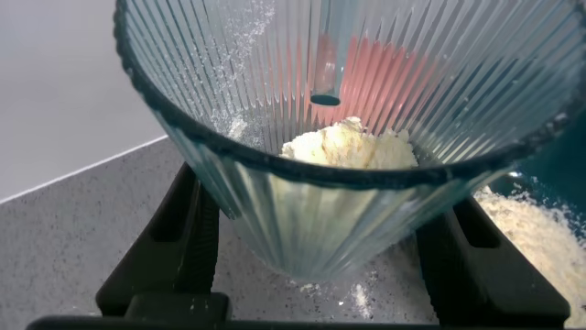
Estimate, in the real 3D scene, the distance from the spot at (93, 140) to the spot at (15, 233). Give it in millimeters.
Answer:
133 mm
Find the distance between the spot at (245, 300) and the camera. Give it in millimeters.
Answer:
269 mm
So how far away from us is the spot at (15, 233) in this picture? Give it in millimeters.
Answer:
334 mm
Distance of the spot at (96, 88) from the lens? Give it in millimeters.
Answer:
315 mm
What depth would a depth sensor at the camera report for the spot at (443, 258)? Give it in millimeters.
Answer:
86 mm
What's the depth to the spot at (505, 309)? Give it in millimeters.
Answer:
64 mm
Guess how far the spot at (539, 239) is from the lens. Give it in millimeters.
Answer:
258 mm
